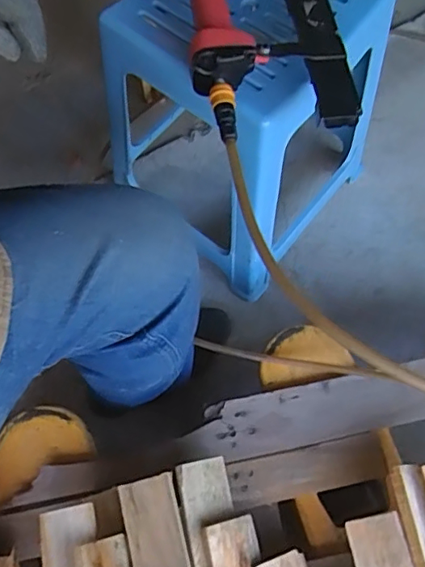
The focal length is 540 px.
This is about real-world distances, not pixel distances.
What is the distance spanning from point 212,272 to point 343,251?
0.272 metres

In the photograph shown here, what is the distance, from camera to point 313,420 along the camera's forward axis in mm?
767

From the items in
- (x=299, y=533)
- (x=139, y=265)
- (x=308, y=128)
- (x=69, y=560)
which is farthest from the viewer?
(x=308, y=128)

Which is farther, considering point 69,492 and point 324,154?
point 324,154

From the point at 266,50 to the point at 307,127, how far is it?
558 millimetres

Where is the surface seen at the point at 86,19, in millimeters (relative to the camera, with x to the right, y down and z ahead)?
(-354, -746, 1480)

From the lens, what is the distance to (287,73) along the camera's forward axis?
24.95 inches

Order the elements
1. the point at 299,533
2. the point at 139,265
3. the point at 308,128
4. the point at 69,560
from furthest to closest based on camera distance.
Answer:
the point at 308,128 → the point at 299,533 → the point at 69,560 → the point at 139,265

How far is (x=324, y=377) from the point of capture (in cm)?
77.8

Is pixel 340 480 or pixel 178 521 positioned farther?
pixel 340 480

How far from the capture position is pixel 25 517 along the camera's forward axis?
2.375ft

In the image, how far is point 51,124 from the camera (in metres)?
1.220

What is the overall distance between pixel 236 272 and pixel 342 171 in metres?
0.297

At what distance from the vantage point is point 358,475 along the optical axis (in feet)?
2.420

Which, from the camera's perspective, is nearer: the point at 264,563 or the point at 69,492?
the point at 264,563

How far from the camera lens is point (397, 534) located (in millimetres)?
624

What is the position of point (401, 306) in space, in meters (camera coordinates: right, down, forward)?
(0.361, 0.041, 1.030)

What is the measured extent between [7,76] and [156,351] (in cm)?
89.2

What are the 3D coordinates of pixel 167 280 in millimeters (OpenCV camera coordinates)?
(-42, -4, 510)

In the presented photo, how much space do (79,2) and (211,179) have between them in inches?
31.02

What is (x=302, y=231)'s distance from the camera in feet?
3.543

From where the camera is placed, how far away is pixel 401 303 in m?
1.031

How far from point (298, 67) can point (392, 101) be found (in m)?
0.670
